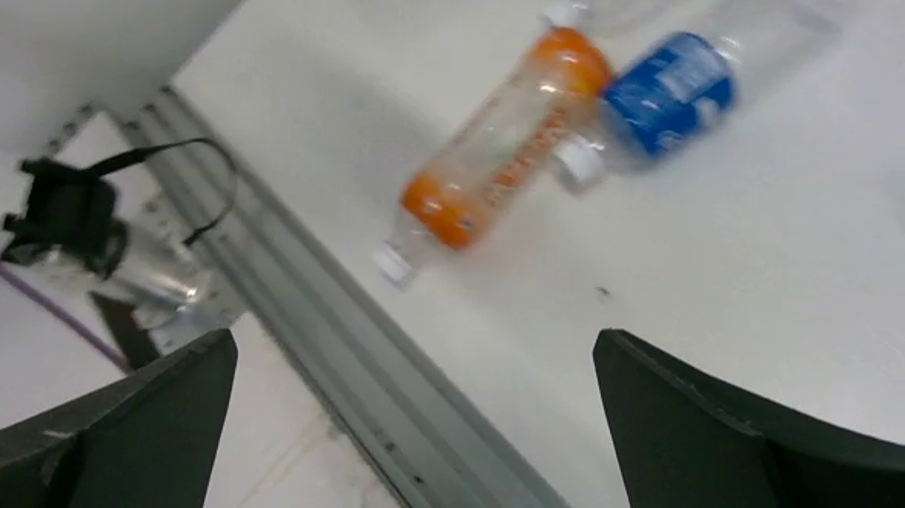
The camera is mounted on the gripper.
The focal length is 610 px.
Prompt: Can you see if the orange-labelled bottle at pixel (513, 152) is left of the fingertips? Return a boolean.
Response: False

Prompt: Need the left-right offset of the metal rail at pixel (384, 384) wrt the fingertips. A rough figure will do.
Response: 1 inch to the left.

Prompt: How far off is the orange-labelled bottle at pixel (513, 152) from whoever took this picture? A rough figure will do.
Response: Roughly 17 inches.

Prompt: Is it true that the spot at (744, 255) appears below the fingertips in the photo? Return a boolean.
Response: False.

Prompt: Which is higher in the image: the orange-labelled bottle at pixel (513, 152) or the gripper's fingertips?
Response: In the image, the orange-labelled bottle at pixel (513, 152) appears higher than the gripper's fingertips.

